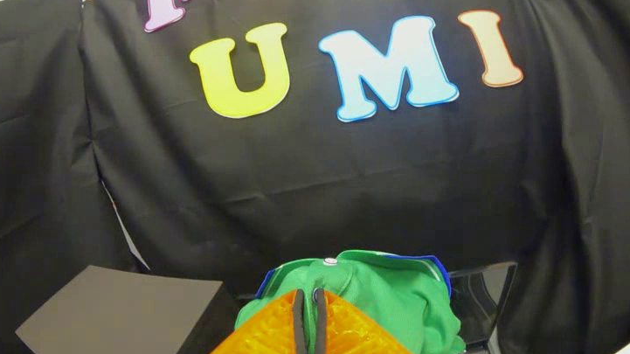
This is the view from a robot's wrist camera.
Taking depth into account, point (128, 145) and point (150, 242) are 42.2 centimeters apart.
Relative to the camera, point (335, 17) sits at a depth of 72.4 centimeters.
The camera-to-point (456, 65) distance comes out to 69.9 centimeters.
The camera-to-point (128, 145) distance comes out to 83.1 centimeters.
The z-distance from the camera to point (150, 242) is 93.2 centimeters.
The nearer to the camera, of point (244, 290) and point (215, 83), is point (215, 83).
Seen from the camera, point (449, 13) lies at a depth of 65.9 centimeters.
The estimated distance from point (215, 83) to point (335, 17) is 43.9 centimeters.
